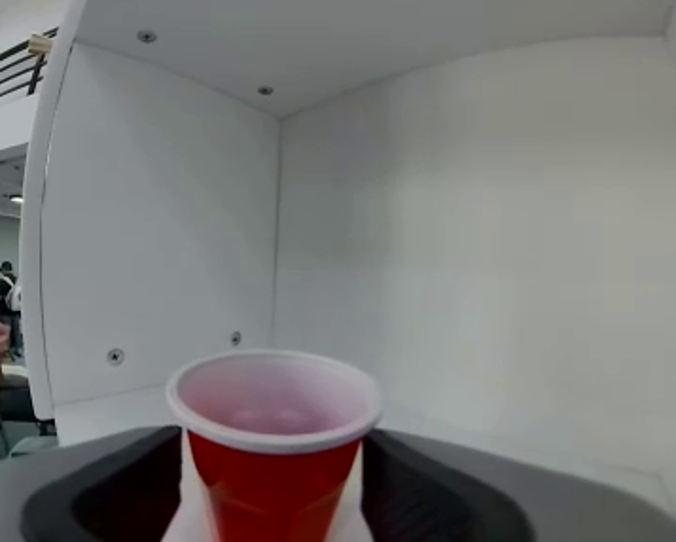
Pick the farther one: point (116, 414) or point (368, 160).
Point (368, 160)

I'm trying to tell which is farther from the camera, point (167, 361) or point (294, 224).
Point (294, 224)

What's the distance to point (491, 74) from the camera position, in millimetres?
~195 millimeters

